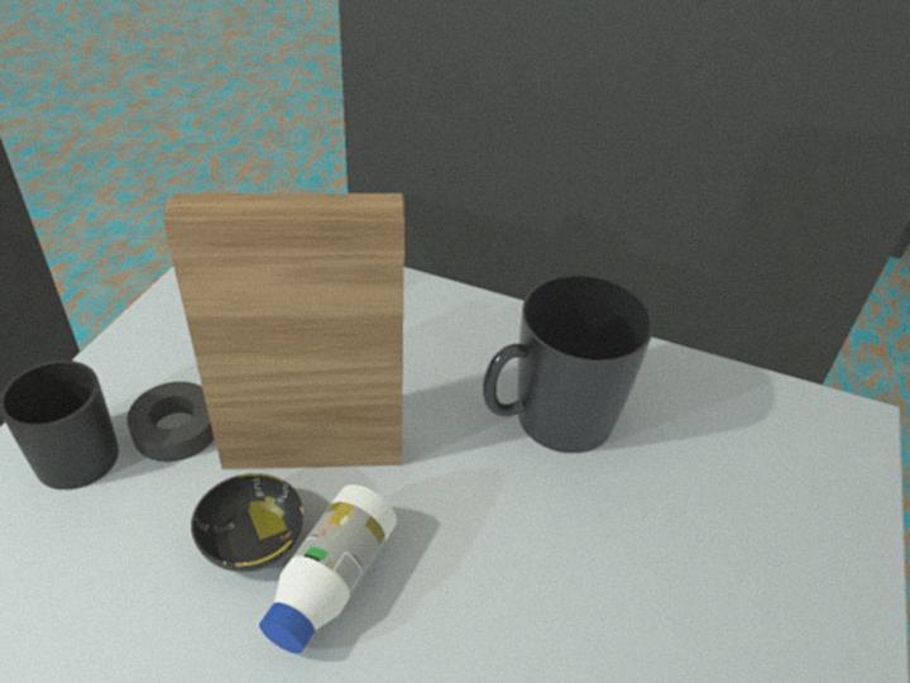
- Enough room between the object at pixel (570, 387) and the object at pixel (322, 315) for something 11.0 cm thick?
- No.
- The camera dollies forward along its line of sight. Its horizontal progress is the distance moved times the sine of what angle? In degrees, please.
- 47°.
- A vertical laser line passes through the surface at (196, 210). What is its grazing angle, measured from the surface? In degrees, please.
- 90°.
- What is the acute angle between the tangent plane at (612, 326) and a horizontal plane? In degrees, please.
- 86°.
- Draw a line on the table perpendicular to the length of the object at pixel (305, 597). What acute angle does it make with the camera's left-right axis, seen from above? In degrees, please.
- 23°.
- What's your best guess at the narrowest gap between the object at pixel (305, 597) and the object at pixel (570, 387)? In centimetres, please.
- 10.7 cm.
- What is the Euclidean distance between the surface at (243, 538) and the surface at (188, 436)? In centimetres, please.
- 8.8 cm.
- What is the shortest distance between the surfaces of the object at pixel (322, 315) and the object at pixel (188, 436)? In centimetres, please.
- 1.0 cm.
